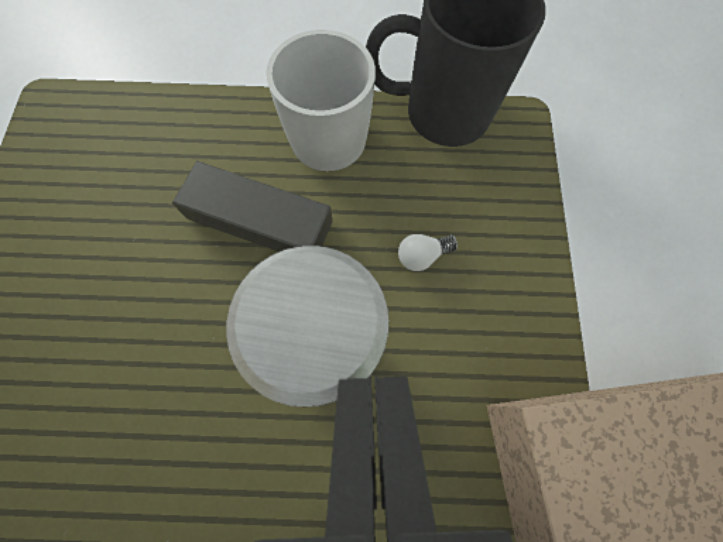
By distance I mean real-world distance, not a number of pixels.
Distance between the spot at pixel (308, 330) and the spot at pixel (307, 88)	22.6 centimeters
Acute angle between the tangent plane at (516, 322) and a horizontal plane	0°
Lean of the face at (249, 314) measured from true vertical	90°
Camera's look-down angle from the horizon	72°
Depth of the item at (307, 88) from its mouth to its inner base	6.1 centimeters
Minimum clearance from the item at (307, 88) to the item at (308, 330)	10.9 centimeters
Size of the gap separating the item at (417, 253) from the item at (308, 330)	5.0 centimeters
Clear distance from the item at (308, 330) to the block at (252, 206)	3.9 centimeters
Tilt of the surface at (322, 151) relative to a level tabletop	85°
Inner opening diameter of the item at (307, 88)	6.1 centimeters
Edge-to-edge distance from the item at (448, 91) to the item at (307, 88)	0.6 centimeters
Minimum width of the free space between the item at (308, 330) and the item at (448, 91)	15.4 centimeters
